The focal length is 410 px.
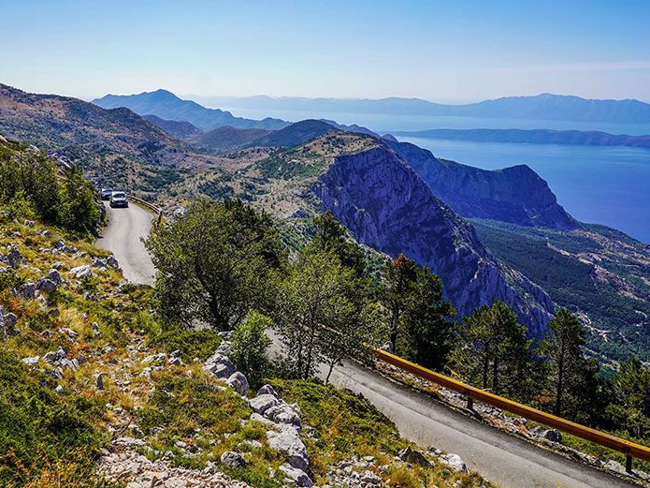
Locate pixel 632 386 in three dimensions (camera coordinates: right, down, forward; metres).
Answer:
(25.61, 11.99, 37.76)

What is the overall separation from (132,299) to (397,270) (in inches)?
926

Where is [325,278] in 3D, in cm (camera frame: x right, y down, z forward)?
(-4, 168, 1993)

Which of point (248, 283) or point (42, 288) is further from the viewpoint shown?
point (248, 283)

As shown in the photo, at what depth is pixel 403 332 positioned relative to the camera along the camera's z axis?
36.2 m

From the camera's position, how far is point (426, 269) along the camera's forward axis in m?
37.6

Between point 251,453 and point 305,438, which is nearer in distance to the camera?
point 251,453

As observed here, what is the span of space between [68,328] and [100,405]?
247 inches

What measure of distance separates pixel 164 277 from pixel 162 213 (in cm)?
3821

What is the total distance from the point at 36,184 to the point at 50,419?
115ft

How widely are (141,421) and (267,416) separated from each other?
3989 mm

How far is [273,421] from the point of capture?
42.7 feet

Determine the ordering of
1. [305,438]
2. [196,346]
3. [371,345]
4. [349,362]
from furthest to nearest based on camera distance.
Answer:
[349,362], [371,345], [196,346], [305,438]

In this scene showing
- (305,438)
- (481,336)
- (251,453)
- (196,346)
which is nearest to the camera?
(251,453)

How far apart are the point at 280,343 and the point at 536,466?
14.6 m

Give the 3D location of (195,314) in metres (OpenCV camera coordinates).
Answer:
(-7.31, 3.96, 22.38)

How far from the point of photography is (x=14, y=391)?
9.50 metres

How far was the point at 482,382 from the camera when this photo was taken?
3560 cm

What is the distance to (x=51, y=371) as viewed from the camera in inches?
466

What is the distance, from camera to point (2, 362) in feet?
34.0

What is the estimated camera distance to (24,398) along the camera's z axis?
944 centimetres

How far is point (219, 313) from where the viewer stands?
22.6 m

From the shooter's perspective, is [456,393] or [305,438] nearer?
[305,438]
